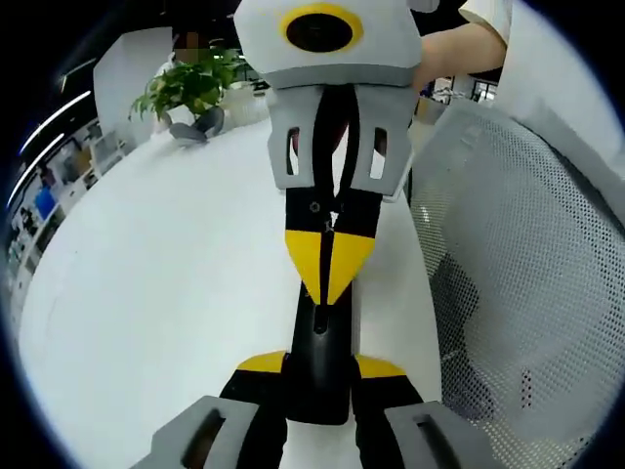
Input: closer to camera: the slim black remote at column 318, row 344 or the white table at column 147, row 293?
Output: the slim black remote
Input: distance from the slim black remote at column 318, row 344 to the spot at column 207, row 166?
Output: 36.8 cm
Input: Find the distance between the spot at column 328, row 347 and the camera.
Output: 11.4 cm
